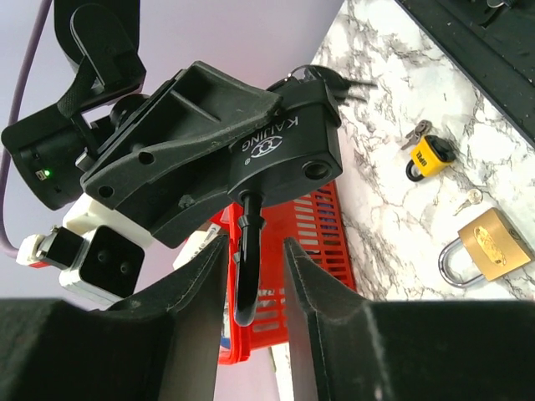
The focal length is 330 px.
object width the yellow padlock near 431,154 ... 4 cm.
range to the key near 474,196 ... 39 cm.
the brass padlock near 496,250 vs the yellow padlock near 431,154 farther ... The yellow padlock.
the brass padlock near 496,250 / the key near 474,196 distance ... 7 cm.
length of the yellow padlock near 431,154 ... 7 cm.
